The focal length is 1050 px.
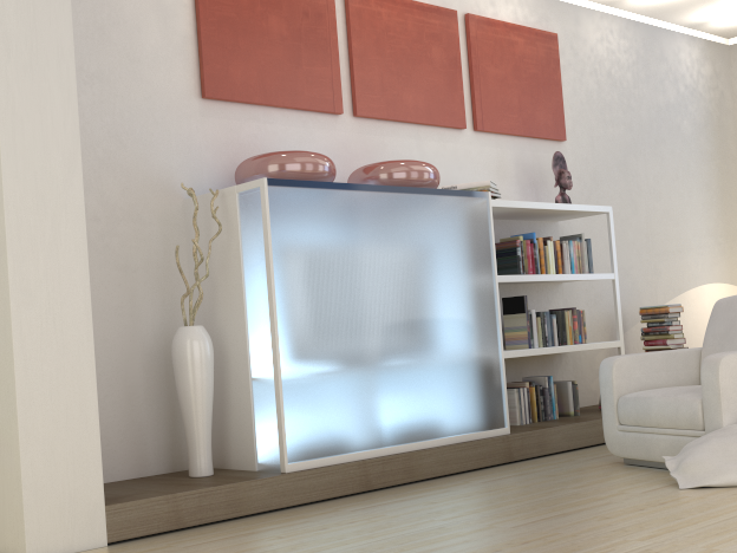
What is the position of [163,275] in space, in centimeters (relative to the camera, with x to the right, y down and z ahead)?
(-105, 0, 530)

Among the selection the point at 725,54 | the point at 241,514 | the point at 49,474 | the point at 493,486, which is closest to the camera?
the point at 49,474

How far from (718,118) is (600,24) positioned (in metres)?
1.83

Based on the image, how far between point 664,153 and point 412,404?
4316 mm

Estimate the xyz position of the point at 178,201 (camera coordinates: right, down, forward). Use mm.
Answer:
(-987, -391, 5417)

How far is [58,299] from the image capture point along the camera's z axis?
4110 millimetres

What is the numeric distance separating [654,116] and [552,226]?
178 centimetres

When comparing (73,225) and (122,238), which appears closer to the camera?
(73,225)

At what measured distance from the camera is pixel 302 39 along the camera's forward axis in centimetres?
609

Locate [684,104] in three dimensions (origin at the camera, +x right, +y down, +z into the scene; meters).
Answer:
(2.67, -1.45, 9.11)

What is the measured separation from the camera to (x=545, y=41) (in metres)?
7.74

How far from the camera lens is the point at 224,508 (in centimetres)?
457

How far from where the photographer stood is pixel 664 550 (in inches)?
136

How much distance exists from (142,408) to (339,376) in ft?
3.26

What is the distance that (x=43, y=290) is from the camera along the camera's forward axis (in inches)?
160

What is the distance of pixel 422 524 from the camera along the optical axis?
4210 mm

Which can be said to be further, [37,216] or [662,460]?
[662,460]

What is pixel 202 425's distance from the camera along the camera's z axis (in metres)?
4.93

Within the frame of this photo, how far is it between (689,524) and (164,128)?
3.17 metres

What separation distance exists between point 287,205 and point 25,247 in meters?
1.40

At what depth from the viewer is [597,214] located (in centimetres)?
742

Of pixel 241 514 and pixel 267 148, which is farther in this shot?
pixel 267 148

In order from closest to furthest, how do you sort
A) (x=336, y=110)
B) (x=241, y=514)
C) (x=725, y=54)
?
(x=241, y=514) → (x=336, y=110) → (x=725, y=54)
